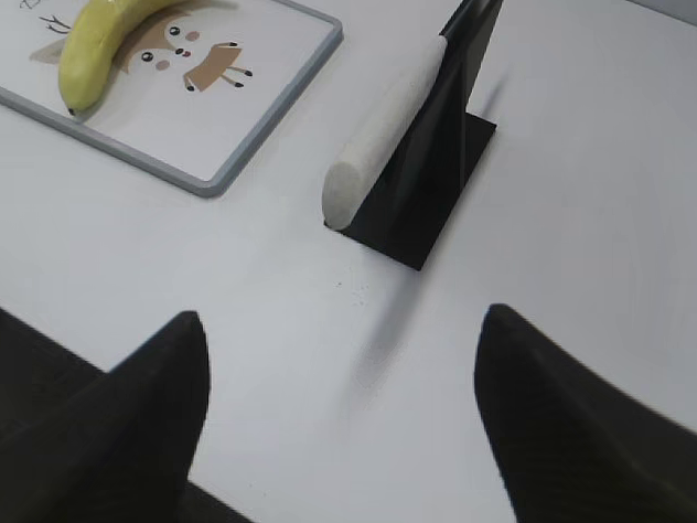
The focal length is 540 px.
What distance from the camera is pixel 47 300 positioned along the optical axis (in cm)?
35.5

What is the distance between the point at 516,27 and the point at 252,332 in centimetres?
38.2

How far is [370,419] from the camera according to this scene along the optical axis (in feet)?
1.091

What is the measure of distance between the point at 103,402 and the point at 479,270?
328 mm

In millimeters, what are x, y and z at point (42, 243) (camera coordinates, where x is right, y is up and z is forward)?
(-208, 13, 373)

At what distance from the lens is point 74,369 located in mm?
339

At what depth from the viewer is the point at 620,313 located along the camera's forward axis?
37.6cm

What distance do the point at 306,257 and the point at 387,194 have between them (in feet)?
0.284

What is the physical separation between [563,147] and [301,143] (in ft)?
0.704

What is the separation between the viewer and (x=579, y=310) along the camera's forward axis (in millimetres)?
376

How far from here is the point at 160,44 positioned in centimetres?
45.9

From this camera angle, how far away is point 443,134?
0.363 meters

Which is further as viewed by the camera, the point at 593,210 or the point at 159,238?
the point at 593,210

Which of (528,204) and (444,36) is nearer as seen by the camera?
(444,36)

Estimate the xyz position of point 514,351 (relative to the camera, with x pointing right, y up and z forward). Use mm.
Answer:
(31, -17, 101)

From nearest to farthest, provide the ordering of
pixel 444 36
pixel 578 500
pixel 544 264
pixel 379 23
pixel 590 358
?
pixel 578 500, pixel 444 36, pixel 590 358, pixel 544 264, pixel 379 23

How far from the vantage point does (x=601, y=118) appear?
0.460 m

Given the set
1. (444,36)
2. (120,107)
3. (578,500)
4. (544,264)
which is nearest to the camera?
(578,500)

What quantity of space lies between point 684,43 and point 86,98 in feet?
1.763

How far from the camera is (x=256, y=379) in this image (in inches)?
13.37

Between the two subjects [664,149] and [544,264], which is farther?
[664,149]

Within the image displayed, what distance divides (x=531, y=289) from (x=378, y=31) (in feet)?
0.907

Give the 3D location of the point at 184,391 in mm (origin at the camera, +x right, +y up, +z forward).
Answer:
(-31, -25, 105)
